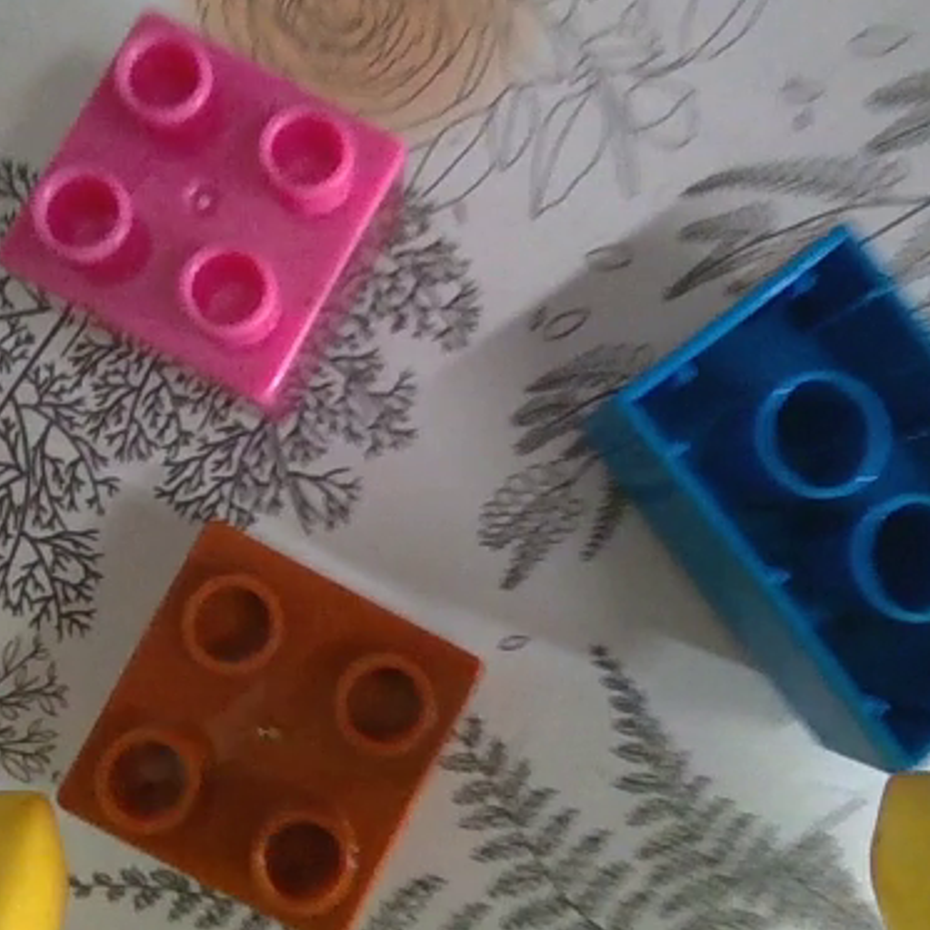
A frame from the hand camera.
(1) If the photo were rotated 180 degrees, would the pink brick at [203, 203] be to the right or left of the flipped blue brick at [863, 527]?
Solution: Right
(2) If a divider is placed between the orange brick at [270, 726] and the flipped blue brick at [863, 527], on which side of it in the image does the orange brick at [270, 726] end up, right or left?
Solution: Left
